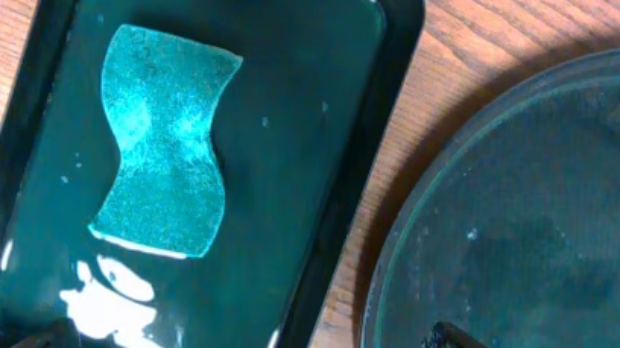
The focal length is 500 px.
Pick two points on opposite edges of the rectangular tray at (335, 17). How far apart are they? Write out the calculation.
Real size ≈ 18.8 cm
Opposite edges: (8, 108), (354, 212)
Apparent size = √((354 − 8)² + (212 − 108)²) = 361 px
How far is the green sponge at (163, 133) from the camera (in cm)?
27.7
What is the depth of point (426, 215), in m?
0.305
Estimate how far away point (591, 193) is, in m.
0.319
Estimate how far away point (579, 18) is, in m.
0.311
